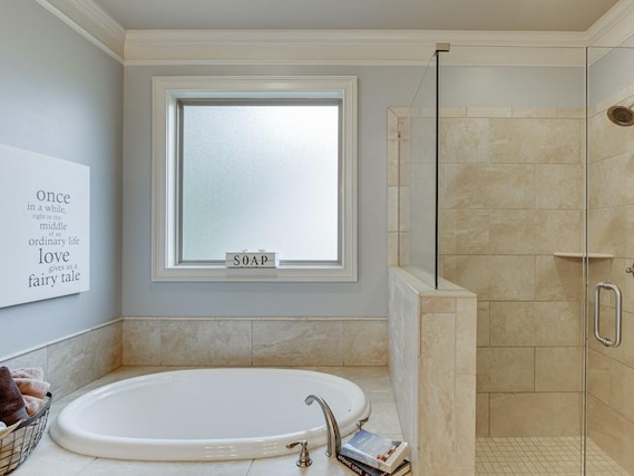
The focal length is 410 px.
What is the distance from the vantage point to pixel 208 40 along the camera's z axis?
234 centimetres

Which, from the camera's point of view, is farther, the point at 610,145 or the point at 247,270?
the point at 247,270

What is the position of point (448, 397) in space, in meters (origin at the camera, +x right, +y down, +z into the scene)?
(0.42, 0.51, 1.32)

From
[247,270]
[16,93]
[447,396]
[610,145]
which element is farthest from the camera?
[247,270]

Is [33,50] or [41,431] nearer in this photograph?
[41,431]

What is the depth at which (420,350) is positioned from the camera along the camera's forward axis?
133 centimetres

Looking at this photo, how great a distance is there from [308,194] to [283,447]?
1501 mm

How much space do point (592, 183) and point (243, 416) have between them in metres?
2.11

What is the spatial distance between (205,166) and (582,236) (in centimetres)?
217

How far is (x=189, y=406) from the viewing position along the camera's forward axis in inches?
82.4

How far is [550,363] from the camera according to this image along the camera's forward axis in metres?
2.20

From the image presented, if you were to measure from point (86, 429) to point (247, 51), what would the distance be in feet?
6.84

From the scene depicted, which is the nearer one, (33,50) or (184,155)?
(33,50)

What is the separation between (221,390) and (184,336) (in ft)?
1.39

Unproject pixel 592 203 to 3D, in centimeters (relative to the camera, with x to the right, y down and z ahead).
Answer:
(132, -17, 198)

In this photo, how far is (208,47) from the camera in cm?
236

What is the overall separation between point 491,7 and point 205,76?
62.1 inches

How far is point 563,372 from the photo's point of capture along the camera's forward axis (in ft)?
7.11

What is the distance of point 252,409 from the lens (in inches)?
83.4

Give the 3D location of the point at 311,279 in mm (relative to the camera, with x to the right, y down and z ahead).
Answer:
(-34, 241, 2379)

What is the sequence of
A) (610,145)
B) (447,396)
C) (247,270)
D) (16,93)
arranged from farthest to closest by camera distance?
(247,270) → (610,145) → (16,93) → (447,396)

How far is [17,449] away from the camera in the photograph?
4.19 feet

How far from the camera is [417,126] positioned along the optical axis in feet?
6.63
